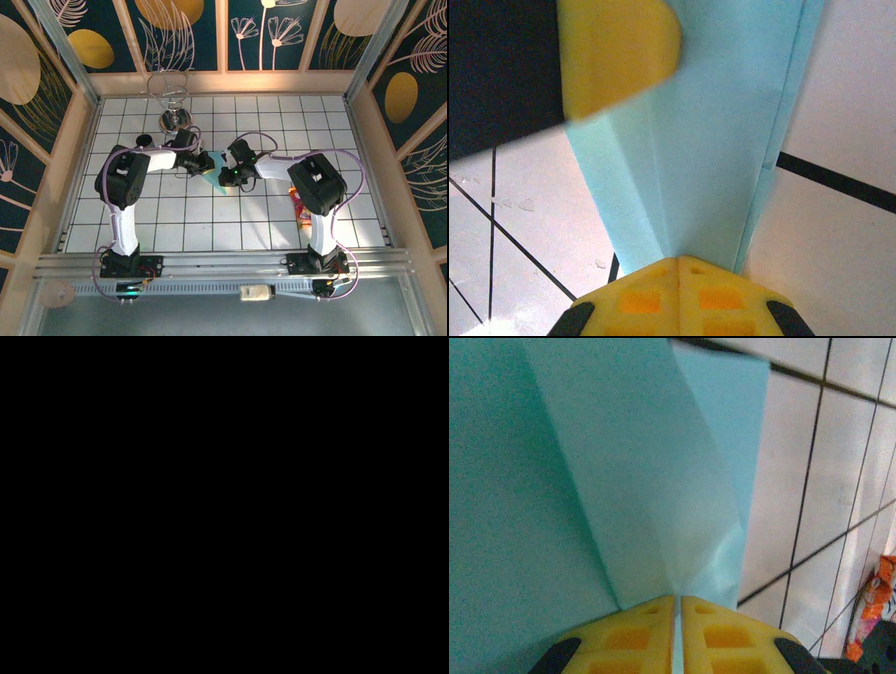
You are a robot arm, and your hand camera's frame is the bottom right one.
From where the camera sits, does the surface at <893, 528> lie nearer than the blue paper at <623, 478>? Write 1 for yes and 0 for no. 0
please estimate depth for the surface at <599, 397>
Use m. 0.061m.
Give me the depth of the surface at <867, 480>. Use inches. 9.1in.
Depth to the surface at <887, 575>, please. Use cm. 33.0cm.
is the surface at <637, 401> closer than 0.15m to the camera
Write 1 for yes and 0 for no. 1
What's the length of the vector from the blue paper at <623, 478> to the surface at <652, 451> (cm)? 1.1cm.
